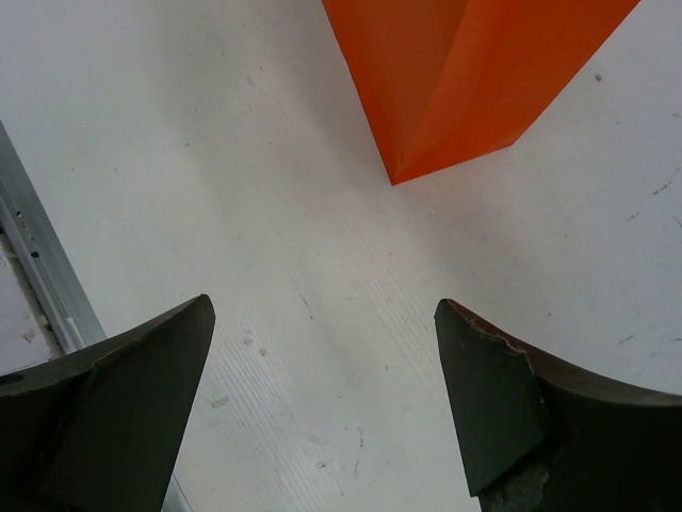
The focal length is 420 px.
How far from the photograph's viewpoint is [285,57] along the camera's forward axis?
1.221ft

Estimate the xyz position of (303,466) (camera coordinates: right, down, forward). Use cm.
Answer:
(-3.0, 16.0, 32.5)

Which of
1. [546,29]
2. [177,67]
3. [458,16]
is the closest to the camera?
[458,16]

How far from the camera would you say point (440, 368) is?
1.098 ft

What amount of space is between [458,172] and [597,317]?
165 mm

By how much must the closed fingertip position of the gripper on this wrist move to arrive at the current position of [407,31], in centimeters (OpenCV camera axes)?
(4.0, -13.4, 6.2)

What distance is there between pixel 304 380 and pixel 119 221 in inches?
8.09

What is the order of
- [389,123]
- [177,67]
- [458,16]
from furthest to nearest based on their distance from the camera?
1. [177,67]
2. [389,123]
3. [458,16]

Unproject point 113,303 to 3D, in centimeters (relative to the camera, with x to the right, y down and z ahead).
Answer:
(-18.9, 3.4, 34.3)

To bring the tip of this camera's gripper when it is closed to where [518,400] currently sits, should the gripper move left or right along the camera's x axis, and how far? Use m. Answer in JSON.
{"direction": "right", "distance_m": 0.042}

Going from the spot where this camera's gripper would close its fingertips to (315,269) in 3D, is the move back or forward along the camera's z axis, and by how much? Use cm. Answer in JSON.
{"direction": "forward", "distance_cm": 19.7}

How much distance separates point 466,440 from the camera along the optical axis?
117 millimetres

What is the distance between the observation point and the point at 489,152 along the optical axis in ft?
1.161

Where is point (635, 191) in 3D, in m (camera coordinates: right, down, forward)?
(0.253, -0.061, 0.354)

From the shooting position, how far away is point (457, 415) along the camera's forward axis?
0.126 meters

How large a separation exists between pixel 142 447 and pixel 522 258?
1.054 feet

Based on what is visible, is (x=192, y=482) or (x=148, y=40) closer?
(x=192, y=482)

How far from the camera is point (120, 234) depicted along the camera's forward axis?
351mm

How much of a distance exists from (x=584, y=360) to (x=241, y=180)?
0.320m

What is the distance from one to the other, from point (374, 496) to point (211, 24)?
1.404 ft

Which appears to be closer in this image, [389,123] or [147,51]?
[389,123]

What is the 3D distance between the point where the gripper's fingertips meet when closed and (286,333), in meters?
0.198

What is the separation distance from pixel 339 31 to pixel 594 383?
1.170ft

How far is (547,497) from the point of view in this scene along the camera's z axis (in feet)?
0.243

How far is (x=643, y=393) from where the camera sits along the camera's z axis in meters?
0.070

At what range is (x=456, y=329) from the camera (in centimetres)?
12.7

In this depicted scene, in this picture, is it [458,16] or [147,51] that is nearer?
[458,16]
